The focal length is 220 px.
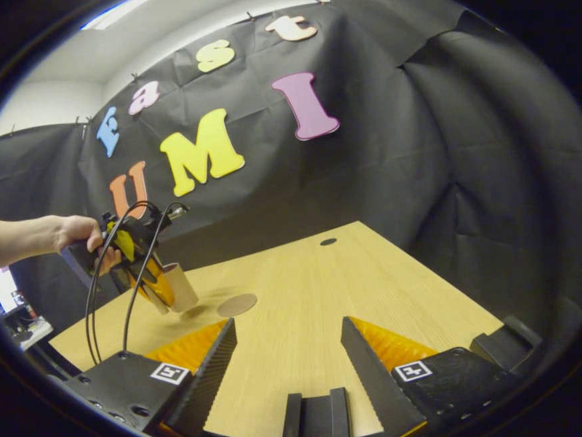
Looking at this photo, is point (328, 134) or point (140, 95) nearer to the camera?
point (328, 134)

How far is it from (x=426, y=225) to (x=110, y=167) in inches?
64.54

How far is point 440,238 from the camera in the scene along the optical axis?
65.5 cm

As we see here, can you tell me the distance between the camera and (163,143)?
32.52 inches

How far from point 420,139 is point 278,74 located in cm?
59.7

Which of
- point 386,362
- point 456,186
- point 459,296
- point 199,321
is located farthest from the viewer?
point 456,186

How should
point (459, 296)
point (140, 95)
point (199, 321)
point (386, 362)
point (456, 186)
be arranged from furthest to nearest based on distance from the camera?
point (140, 95)
point (456, 186)
point (199, 321)
point (459, 296)
point (386, 362)

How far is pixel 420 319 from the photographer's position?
0.176 m

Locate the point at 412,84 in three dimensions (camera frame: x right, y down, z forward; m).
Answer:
(0.448, -0.570, 0.550)

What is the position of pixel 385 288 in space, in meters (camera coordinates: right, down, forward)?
(0.134, 0.111, 0.269)

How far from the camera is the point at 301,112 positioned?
0.662 metres

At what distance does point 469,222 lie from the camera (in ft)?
1.858

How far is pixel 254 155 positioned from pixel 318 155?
22.6 centimetres

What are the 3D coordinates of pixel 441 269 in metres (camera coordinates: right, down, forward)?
(0.588, 0.217, 0.673)

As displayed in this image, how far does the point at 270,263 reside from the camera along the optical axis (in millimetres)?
593

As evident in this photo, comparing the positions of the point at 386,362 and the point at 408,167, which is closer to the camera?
the point at 386,362

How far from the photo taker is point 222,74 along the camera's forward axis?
73.6 centimetres

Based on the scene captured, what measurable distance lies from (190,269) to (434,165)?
1071mm

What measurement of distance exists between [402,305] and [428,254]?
59.7 cm

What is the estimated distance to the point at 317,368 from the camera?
162 mm

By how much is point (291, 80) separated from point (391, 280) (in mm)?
789

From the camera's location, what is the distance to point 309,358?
0.181 metres

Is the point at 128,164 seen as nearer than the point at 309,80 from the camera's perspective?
No
